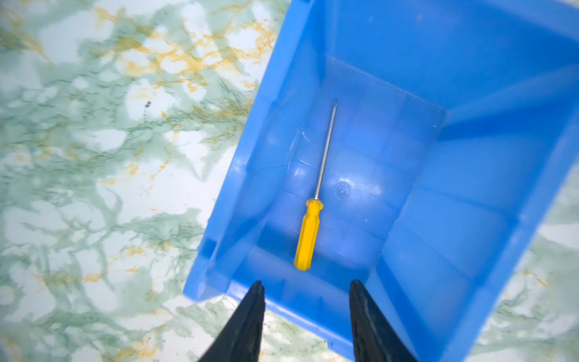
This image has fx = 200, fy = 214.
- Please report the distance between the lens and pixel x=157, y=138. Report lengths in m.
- Roughly 0.229 m
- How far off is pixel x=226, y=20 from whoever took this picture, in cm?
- Roughly 21.1 cm
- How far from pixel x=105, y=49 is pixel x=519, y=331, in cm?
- Roughly 53.0 cm
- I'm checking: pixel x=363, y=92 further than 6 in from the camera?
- Yes
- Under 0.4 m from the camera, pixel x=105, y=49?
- Yes
